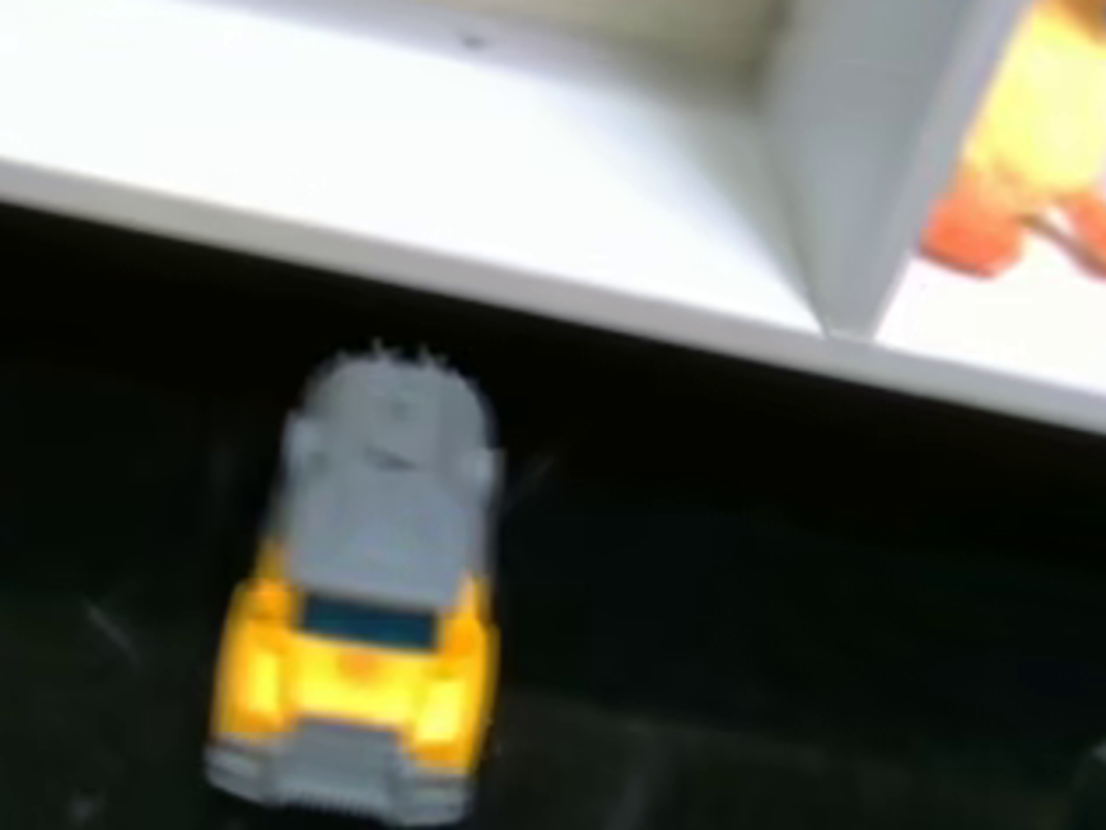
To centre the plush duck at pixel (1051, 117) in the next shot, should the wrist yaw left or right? right
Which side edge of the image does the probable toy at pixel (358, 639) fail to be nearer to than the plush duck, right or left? right
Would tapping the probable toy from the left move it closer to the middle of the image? yes
